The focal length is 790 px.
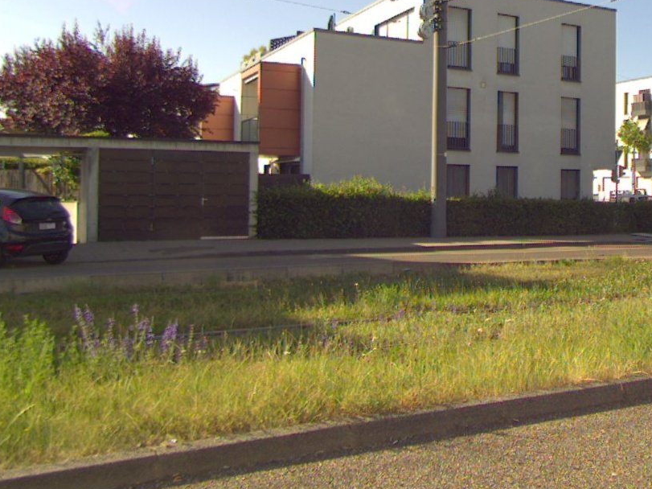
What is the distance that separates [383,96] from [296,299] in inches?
735

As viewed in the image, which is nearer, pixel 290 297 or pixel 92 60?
pixel 290 297

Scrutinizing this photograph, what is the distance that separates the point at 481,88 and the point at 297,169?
797cm

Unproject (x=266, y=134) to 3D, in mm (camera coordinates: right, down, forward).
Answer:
(-1977, -3649, 27747)

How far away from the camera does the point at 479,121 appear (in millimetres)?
29544

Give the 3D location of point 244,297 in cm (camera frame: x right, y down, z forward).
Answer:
(-97, 62, 1025)

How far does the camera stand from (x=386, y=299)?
1002 centimetres

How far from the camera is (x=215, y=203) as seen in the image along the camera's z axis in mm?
22298

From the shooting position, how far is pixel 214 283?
39.8 ft

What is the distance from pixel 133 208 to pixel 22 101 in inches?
512

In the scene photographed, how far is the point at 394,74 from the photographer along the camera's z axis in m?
28.0

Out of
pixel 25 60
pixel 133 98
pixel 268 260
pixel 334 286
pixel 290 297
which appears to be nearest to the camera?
pixel 290 297

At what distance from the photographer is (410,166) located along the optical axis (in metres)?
28.6

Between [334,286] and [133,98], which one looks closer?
[334,286]

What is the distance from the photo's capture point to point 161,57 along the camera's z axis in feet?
97.4

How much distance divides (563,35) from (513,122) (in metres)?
4.57

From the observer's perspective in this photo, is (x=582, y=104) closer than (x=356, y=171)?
No

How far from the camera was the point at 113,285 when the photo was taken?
12.0 meters

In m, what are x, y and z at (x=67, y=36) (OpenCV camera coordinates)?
(-9.88, -7.81, 32.19)

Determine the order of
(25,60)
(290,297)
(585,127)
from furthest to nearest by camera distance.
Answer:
1. (585,127)
2. (25,60)
3. (290,297)

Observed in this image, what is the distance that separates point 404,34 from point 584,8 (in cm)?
890

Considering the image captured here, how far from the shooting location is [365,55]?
2761 centimetres

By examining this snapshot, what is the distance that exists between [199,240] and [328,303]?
36.3ft
